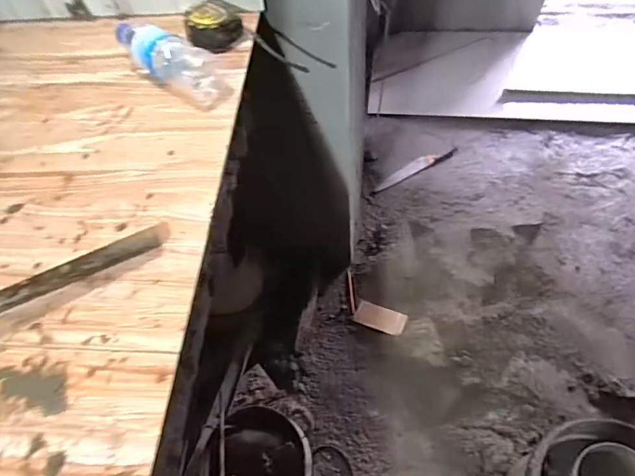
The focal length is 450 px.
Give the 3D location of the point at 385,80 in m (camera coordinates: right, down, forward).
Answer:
(0.334, -0.775, 2.209)

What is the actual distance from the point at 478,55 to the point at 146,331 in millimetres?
2201

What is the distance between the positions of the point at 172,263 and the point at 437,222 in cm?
128.1

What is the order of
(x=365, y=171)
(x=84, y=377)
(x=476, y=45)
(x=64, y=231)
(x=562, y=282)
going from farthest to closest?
(x=476, y=45)
(x=365, y=171)
(x=562, y=282)
(x=64, y=231)
(x=84, y=377)

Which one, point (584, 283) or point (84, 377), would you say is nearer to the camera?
point (84, 377)

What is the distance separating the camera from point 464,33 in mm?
2149

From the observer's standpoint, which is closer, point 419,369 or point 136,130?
point 136,130

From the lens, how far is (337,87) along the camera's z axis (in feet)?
3.137

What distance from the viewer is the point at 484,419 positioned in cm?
131.2

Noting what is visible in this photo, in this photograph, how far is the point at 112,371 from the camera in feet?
1.502

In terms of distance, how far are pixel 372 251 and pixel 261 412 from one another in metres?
0.698

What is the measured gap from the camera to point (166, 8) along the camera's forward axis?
81.2 cm

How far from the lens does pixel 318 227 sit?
1.514 m

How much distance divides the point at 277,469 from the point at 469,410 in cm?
58.8

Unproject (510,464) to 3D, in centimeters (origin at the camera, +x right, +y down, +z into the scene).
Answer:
(51.1, 59.9, 118.8)

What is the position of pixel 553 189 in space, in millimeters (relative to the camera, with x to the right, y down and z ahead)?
(923, -192, 1755)

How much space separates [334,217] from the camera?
60.93 inches

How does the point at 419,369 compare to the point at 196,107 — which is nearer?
the point at 196,107

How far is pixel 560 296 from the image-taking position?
1.485 metres

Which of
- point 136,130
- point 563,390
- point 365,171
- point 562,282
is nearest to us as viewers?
point 136,130

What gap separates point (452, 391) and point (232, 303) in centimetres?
70.2

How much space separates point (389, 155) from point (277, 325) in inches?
35.99

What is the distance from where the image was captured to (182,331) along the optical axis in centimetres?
47.4
